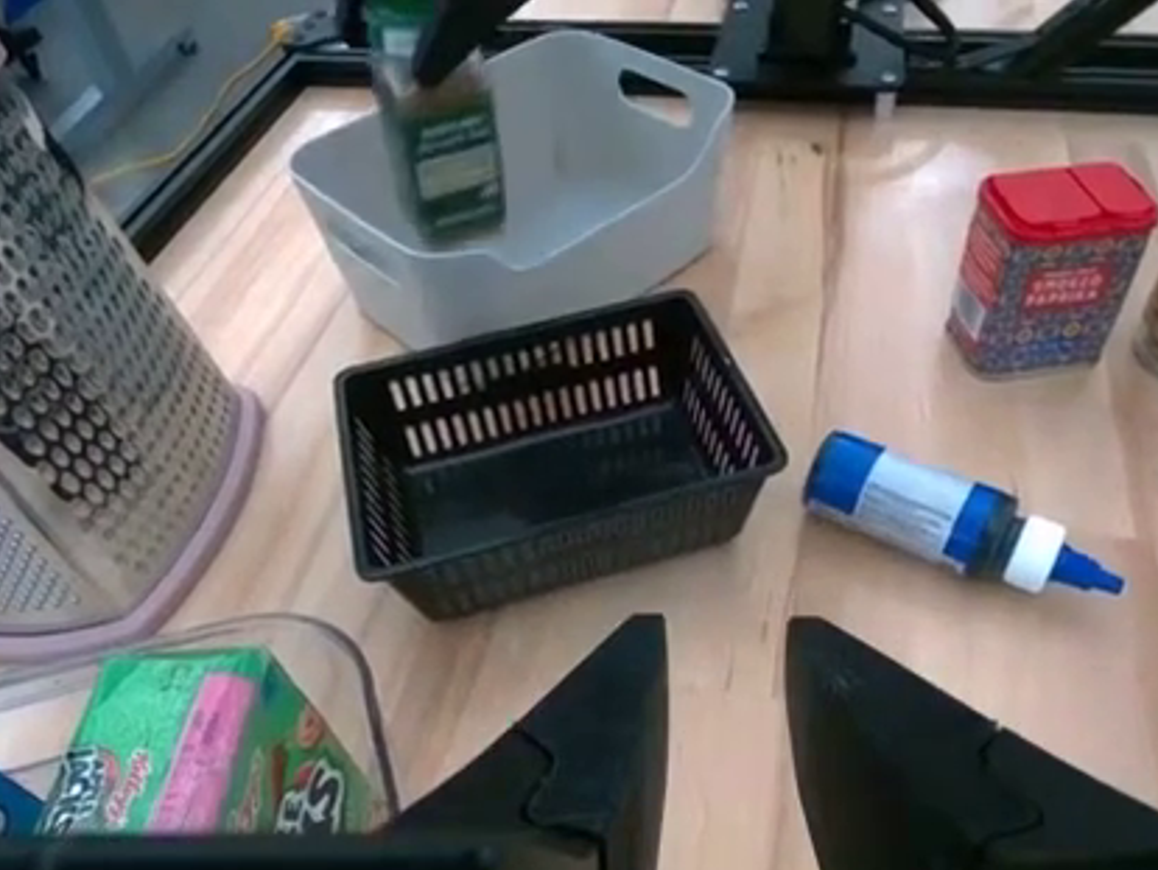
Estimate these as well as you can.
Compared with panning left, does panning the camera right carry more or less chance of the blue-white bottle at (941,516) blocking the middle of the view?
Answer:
More
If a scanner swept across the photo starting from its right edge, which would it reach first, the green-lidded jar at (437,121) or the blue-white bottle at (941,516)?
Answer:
The blue-white bottle
